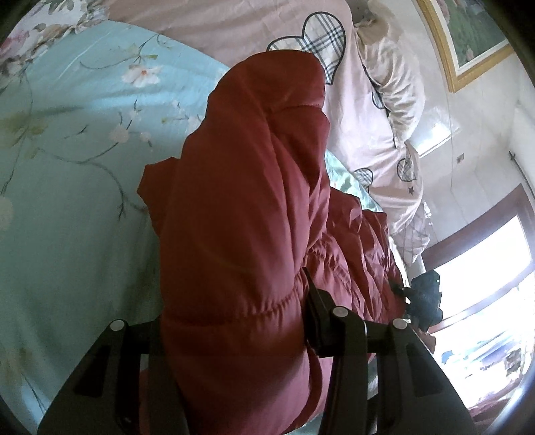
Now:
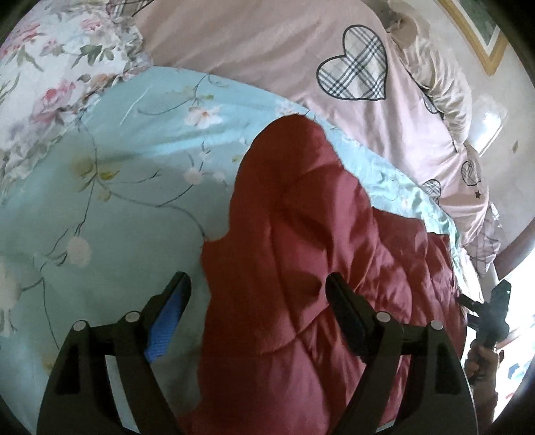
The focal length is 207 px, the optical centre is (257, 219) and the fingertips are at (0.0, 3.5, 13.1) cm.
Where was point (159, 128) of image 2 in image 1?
[96, 83]
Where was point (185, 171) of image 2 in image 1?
[112, 128]
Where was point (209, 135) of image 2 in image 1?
[143, 94]
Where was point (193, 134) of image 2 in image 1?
[127, 92]
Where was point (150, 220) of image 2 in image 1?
[71, 178]
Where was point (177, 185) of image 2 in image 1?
[102, 142]
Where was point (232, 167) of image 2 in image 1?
[160, 127]
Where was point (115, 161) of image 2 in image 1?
[47, 115]
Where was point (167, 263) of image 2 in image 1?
[83, 227]
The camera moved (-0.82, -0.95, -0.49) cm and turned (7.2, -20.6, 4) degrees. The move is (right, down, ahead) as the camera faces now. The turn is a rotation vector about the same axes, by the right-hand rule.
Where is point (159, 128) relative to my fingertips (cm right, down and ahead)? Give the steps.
In image 1: (96, 83)
Lens distortion: too large to triangulate
Depth by eye ≈ 27.1 cm
Right of the camera ≈ -15.1 cm
Down from the camera ≈ -13.9 cm
Offset = (right, down, depth) − fingertips = (-15.1, -13.9, 27.1) − (0.0, 3.5, 13.1) = (-15.1, -17.4, 14.0) cm
Would closing now pinch that exact spot? no
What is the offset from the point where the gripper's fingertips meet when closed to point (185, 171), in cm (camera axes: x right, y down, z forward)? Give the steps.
In image 1: (112, 128)
Lens distortion: too large to triangulate
Depth by eye ≈ 26.0 cm
Right of the camera ≈ -9.8 cm
Down from the camera ≈ -6.4 cm
Offset = (right, down, depth) − fingertips = (-9.8, -6.4, 26.0) − (0.0, 3.5, 13.1) = (-9.8, -9.9, 12.9) cm
Would closing now pinch that exact spot? no
